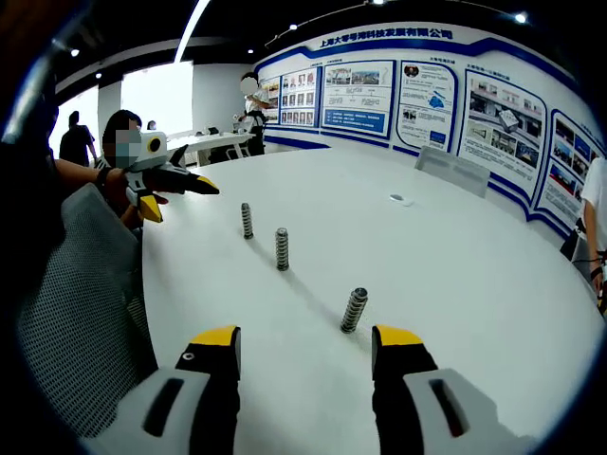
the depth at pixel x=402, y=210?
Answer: About 44.5 centimetres.
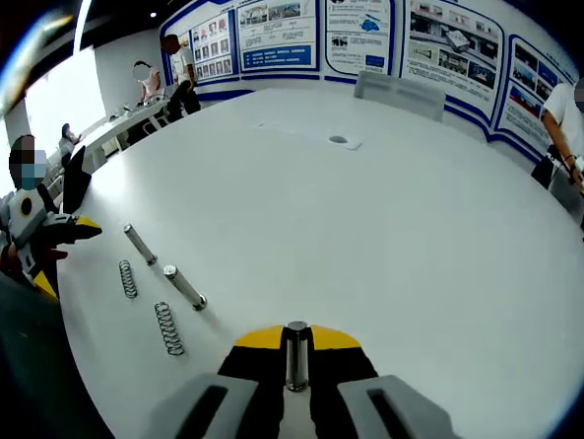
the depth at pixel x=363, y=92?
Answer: About 81.5 centimetres.
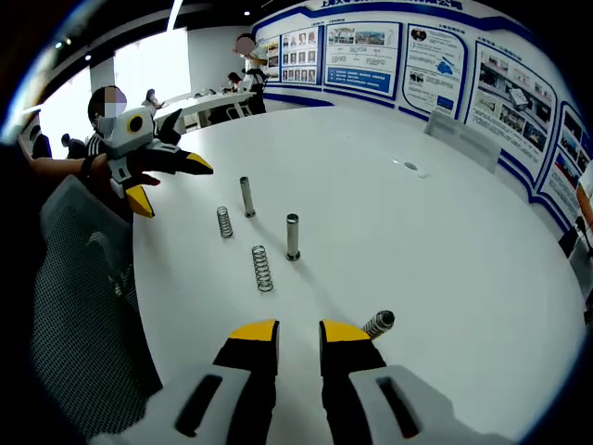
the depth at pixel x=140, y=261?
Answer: About 20.1 centimetres.
